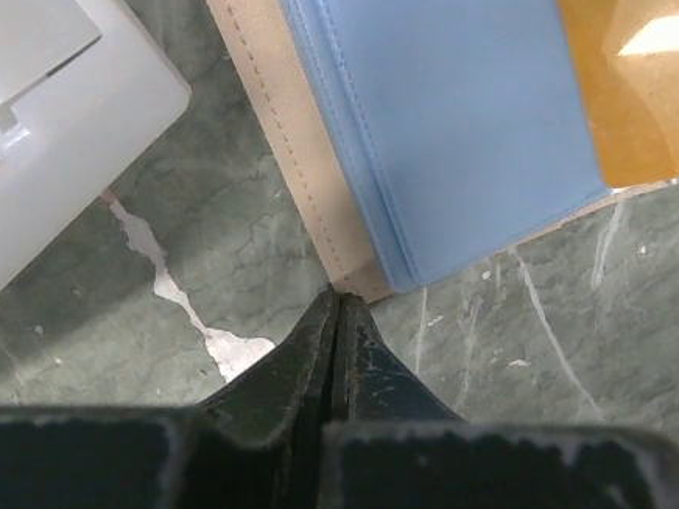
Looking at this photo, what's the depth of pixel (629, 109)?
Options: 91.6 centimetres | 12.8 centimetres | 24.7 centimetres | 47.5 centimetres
12.8 centimetres
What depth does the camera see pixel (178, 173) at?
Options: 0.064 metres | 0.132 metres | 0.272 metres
0.132 metres
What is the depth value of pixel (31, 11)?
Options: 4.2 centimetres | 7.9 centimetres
7.9 centimetres
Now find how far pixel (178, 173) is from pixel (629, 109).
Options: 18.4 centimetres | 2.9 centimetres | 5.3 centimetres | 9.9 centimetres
9.9 centimetres
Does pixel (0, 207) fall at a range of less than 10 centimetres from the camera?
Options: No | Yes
Yes
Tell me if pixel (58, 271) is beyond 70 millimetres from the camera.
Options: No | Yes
Yes
